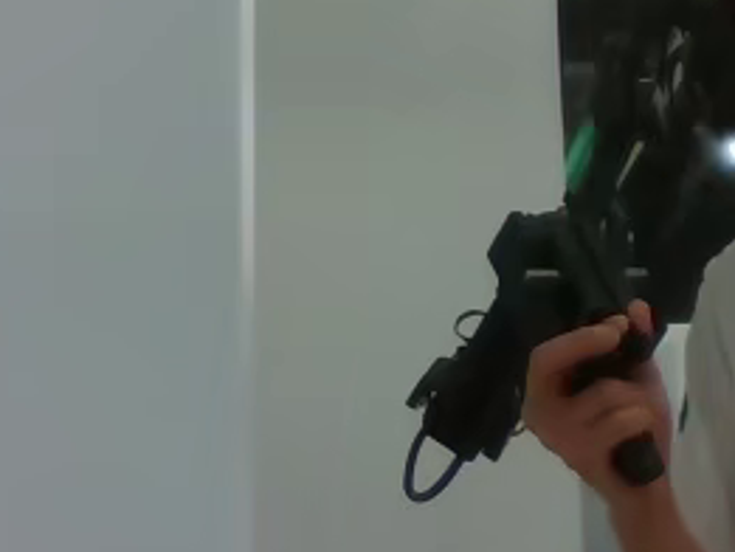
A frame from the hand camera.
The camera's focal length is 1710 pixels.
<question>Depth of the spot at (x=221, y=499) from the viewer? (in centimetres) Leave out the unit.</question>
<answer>79</answer>
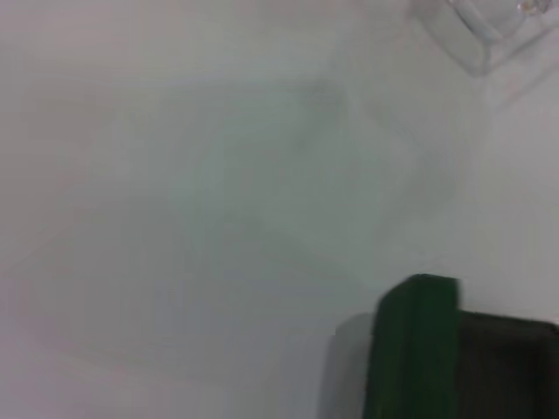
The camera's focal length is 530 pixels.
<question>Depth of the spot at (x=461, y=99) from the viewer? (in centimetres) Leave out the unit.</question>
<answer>30</answer>
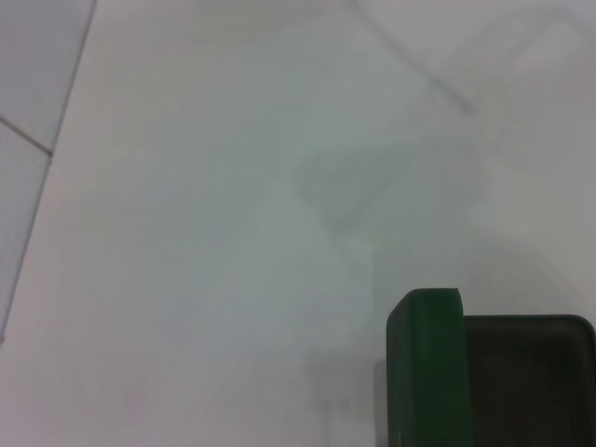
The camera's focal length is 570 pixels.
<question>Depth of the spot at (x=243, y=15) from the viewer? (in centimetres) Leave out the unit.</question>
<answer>44</answer>
